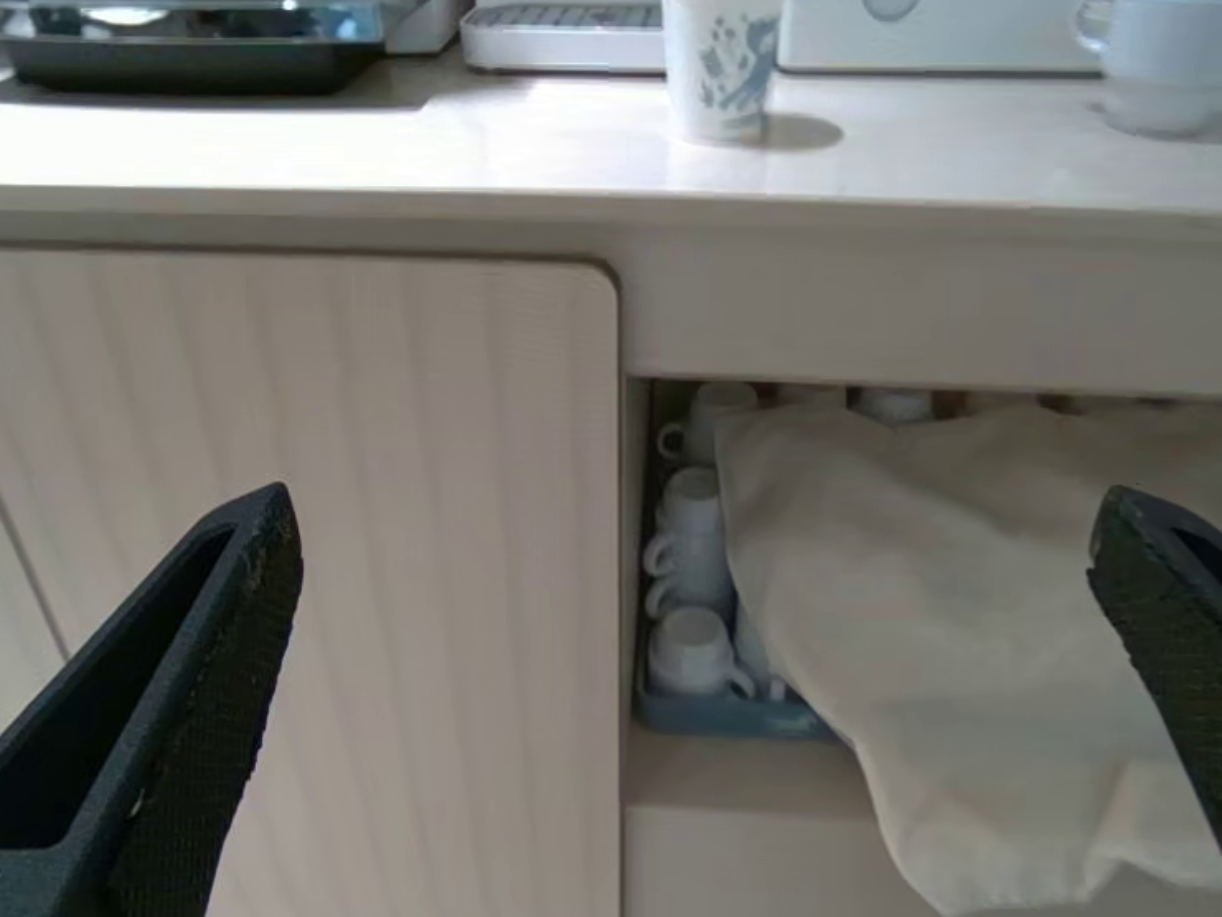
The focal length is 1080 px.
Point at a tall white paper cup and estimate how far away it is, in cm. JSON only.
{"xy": [736, 75], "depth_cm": 58.2}
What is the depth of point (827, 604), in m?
0.836
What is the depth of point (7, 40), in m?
0.674
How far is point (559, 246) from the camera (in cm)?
56.6
